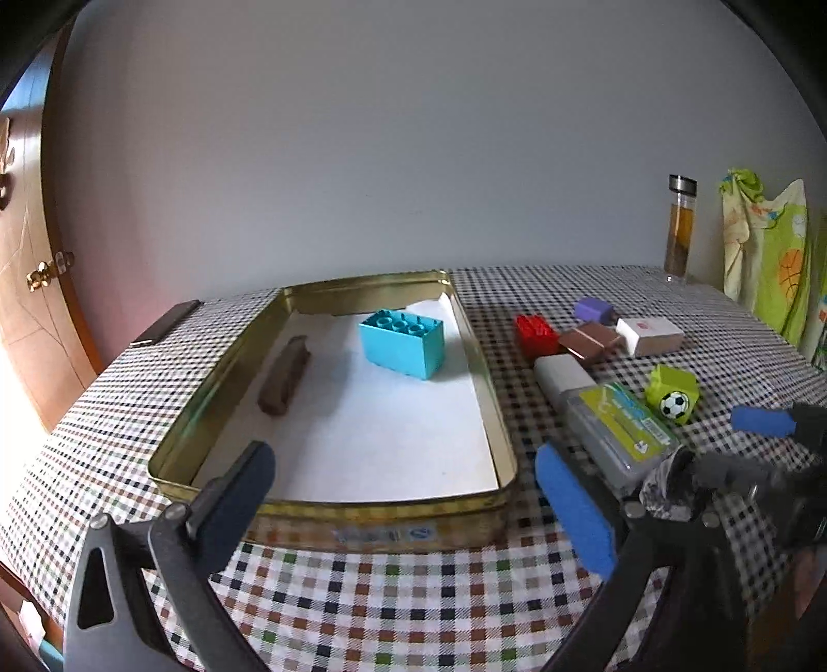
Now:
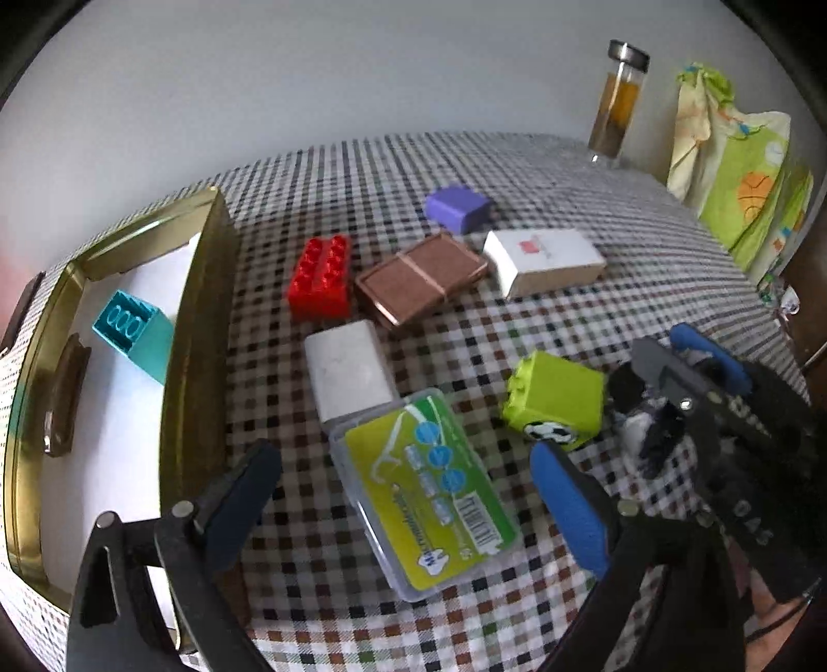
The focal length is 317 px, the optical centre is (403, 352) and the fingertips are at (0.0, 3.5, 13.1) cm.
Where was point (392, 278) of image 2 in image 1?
[573, 338]
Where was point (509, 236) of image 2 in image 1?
[630, 320]
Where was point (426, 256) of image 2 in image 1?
[587, 330]
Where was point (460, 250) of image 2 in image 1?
[604, 329]
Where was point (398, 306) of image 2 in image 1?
[581, 351]
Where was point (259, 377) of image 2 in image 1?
[499, 384]
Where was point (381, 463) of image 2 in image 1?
[602, 405]
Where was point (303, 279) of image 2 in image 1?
[528, 330]
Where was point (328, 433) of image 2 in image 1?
[564, 400]
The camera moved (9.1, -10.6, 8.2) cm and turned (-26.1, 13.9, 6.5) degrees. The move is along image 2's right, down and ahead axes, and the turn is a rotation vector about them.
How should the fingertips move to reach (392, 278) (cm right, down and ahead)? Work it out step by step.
Same point in image 1: (573, 338)
Lens distortion: noticeable, but triangulation still works here
Corrected for the turn = (573, 338) rotated by (26.1, -13.9, -6.5) degrees = (488, 171)
Shift in y = 171 - 278 = -107 px
Pixels from centre = 171 - 352 = -181 px
Depth = (focal length × move down - pixels from centre × move ahead) / shift = (317 × (-10.6) - (-181) × 8.2) / (-107) = (-3360.2 - (-1484.2)) / (-107) = -1876 / (-107) = 17.5 cm
Right of the camera = (x - centre x) × depth / focal length = (392 - 403) × 17.5 / 317 = -0.6 cm
Down from the camera = (y - centre y) × depth / focal length = (278 - 352) × 17.5 / 317 = -4.1 cm
Offset = (right, down, depth) - fingertips = (-0.6, -4.1, 17.5) - (0.0, 3.5, 13.1) = (-0.6, -7.6, 4.4) cm
Between the fingers? no
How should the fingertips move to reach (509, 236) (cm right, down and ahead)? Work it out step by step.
Same point in image 1: (630, 320)
Lens distortion: noticeable, but triangulation still works here
Corrected for the turn = (630, 320) rotated by (26.1, -13.9, -6.5) degrees = (543, 147)
Shift in y = 147 - 236 = -89 px
Pixels from centre = 147 - 352 = -205 px
Depth = (focal length × move down - pixels from centre × move ahead) / shift = (317 × (-10.6) - (-205) × 8.2) / (-89) = (-3360.2 - (-1681)) / (-89) = -1679.2 / (-89) = 18.9 cm
Right of the camera ≈ 6.9 cm
Down from the camera ≈ -7.6 cm
Offset = (right, down, depth) - fingertips = (6.9, -7.6, 18.9) - (0.0, 3.5, 13.1) = (6.9, -11.1, 5.8) cm
Between the fingers? no
